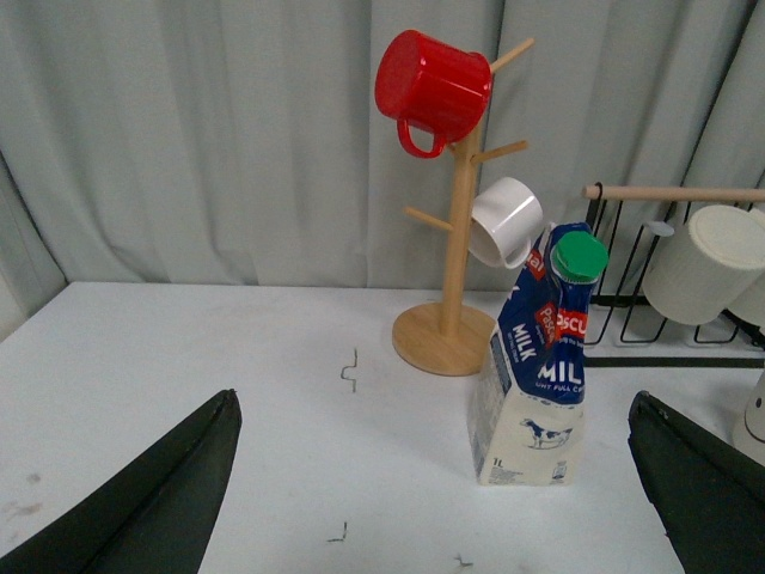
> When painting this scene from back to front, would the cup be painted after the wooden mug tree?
yes
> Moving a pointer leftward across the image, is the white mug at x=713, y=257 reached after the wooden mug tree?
no
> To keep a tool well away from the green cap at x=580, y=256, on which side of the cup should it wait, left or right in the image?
left
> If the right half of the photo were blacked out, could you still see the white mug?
no
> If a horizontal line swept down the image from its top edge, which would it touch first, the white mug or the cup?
the cup
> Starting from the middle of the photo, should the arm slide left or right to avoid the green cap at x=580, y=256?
left
